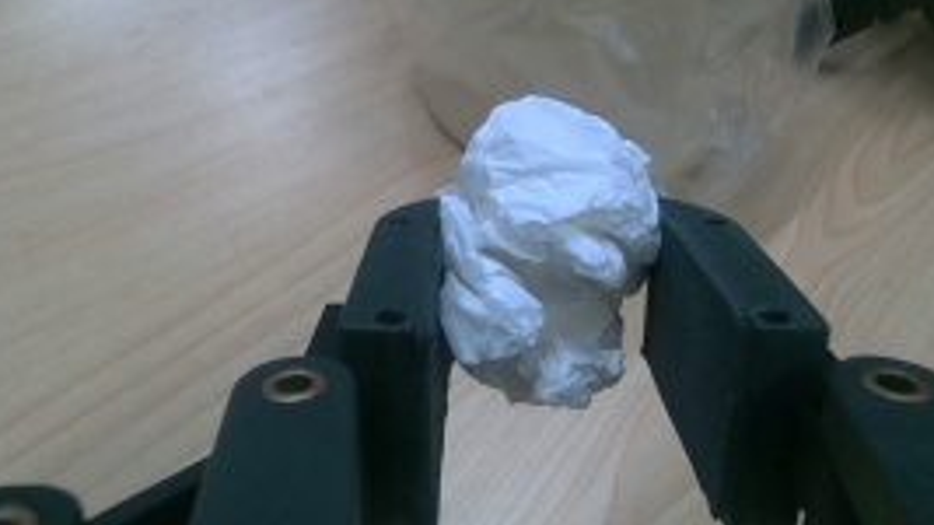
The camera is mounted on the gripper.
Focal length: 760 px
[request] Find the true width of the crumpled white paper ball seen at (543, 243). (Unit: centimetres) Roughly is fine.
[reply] 3
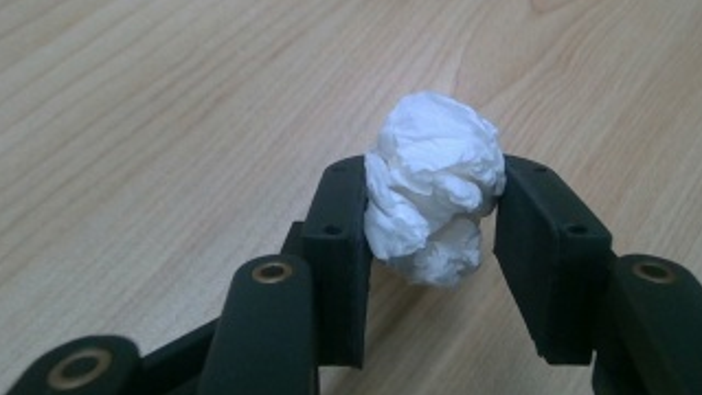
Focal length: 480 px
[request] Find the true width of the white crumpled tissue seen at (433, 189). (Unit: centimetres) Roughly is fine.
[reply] 3
